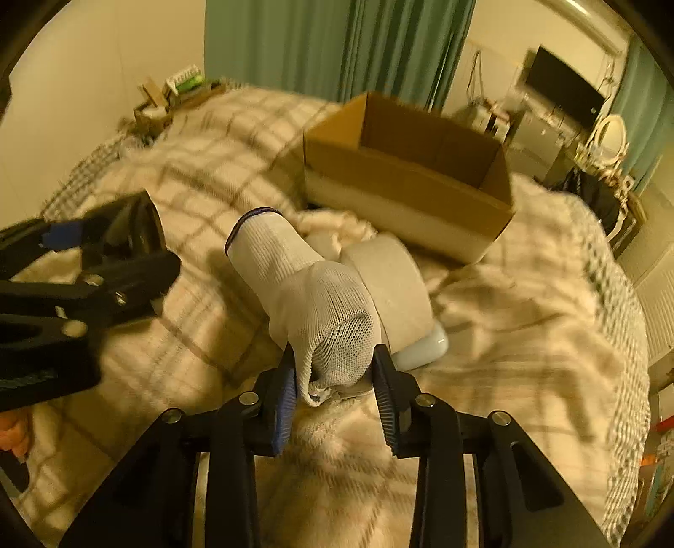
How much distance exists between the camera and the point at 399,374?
9.4 cm

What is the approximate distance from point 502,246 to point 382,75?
2231mm

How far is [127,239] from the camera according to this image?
0.291ft

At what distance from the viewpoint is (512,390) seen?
130 millimetres

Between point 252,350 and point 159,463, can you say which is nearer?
point 159,463

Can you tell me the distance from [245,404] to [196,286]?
0.12 metres

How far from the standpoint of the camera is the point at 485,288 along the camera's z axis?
20.6 centimetres

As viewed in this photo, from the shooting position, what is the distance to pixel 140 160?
0.23 m

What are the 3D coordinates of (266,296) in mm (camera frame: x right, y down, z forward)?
(-39, 8, 143)

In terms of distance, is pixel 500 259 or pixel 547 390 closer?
pixel 547 390

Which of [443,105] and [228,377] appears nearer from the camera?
[228,377]

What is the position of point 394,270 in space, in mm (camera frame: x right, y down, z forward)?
(31, -6, 137)

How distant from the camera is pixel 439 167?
36.0cm

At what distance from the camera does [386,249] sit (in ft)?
0.47

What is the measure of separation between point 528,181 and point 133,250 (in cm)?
62.6

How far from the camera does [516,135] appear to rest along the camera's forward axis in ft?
4.24

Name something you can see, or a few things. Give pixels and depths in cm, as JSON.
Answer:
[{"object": "white knit glove", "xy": [312, 295], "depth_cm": 11.1}, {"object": "small white case", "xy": [426, 348], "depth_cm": 17.2}, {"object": "open cardboard box", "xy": [405, 186], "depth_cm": 22.3}]

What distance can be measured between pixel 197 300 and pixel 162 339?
3.9cm
